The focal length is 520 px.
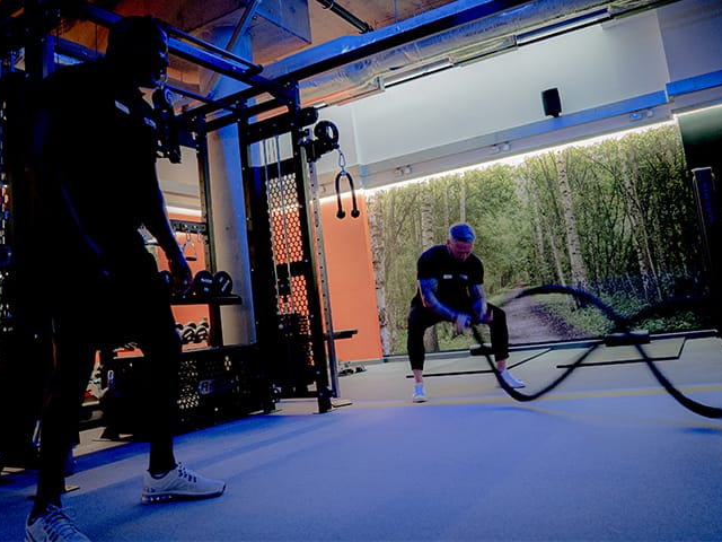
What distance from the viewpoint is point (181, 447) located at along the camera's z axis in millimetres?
2891

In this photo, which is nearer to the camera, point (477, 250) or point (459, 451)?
point (459, 451)

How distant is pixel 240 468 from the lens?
225cm

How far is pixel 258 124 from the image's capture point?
4.02 meters

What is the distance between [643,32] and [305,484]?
6.88m

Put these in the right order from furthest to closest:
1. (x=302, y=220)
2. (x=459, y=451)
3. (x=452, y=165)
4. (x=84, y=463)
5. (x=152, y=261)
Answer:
(x=452, y=165) → (x=302, y=220) → (x=84, y=463) → (x=459, y=451) → (x=152, y=261)

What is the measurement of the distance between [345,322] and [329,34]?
166 inches

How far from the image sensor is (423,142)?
7.72m

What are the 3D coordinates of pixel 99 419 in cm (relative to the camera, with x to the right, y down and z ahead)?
(-170, 97, 335)

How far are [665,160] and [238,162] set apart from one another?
203 inches

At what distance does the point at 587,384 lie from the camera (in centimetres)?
361

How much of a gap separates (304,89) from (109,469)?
462 cm

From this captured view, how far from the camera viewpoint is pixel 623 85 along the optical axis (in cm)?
652

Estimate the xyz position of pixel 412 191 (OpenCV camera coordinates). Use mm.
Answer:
(783, -1220, 7992)

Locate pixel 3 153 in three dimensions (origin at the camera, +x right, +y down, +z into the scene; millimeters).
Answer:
(-1838, -607, 2636)

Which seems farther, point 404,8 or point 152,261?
point 404,8

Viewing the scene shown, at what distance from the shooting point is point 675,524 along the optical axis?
124cm

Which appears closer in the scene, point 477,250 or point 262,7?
point 262,7

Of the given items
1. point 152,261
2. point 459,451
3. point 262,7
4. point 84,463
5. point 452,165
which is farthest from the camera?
point 452,165

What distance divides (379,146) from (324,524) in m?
7.07

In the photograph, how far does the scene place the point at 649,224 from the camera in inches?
259

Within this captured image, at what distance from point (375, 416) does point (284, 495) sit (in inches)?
59.7

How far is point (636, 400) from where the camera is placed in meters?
2.85
